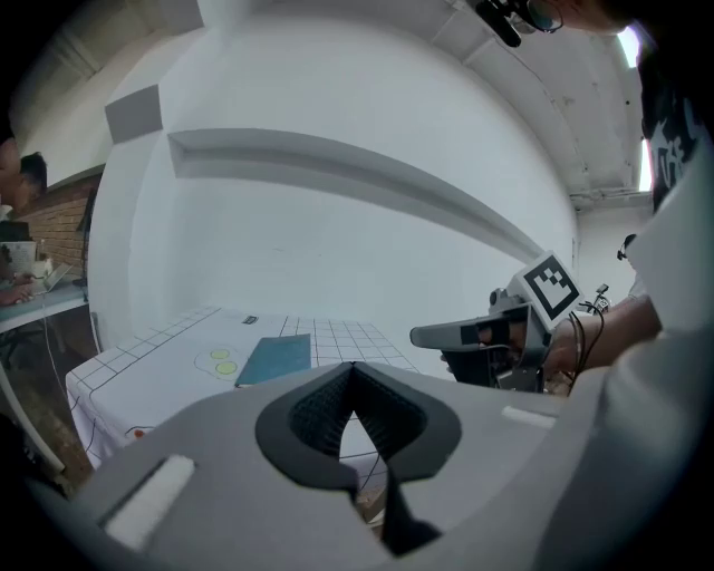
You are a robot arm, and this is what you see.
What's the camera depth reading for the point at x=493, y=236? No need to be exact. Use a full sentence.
In camera coordinates, the point at x=493, y=236 has a depth of 104 cm.
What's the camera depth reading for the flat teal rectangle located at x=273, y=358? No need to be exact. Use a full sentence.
In camera coordinates, the flat teal rectangle located at x=273, y=358 has a depth of 36 cm.
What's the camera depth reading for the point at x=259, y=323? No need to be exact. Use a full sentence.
In camera coordinates, the point at x=259, y=323 has a depth of 56 cm.
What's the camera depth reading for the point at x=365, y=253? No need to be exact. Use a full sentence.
In camera coordinates, the point at x=365, y=253 has a depth of 77 cm.
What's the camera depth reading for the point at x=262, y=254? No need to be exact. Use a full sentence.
In camera coordinates, the point at x=262, y=254 has a depth of 65 cm.
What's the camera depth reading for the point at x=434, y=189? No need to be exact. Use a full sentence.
In camera coordinates, the point at x=434, y=189 has a depth of 77 cm.
